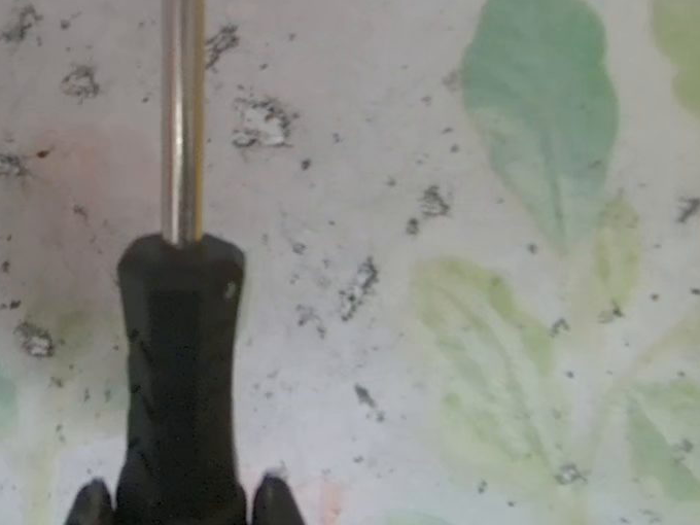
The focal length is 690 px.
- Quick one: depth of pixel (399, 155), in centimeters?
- I'd estimate 14.0 centimeters.
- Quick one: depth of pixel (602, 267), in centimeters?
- I'd estimate 16.1 centimeters.
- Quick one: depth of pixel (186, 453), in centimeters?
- I'd estimate 8.9 centimeters.
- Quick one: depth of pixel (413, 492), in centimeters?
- I'd estimate 16.2 centimeters.
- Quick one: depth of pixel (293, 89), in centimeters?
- I'd estimate 12.9 centimeters.
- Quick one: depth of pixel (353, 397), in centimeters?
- I'd estimate 15.1 centimeters.
